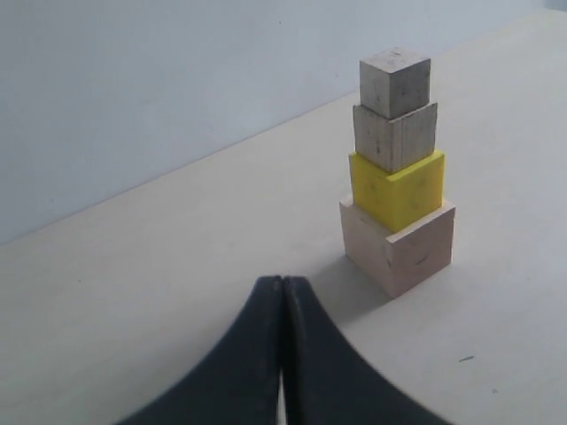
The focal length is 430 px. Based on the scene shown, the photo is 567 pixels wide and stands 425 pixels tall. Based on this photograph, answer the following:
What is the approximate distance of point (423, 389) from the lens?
0.338 m

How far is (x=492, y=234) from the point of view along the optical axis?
17.68 inches

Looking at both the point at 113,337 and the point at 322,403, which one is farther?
the point at 113,337

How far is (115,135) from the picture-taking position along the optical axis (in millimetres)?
568

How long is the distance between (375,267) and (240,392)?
14.00 inches

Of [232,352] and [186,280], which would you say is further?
[186,280]

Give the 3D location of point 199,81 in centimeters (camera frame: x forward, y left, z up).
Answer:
(59.0, 11.0, 15.1)

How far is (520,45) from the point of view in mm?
779

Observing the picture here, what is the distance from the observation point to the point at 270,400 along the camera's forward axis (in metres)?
0.065

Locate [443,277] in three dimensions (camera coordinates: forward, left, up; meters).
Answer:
(0.415, -0.153, -0.080)

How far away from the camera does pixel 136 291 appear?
46.2 centimetres

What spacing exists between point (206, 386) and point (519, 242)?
0.443 meters

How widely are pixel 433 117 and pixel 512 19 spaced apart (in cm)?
69.0

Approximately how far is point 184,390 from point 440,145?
1.873 ft

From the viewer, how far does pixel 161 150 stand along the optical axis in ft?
2.009

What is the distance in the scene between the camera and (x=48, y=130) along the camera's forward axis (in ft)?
1.717

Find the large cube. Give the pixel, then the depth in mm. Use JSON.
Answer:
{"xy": [399, 244], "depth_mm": 364}

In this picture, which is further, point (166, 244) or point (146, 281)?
point (166, 244)
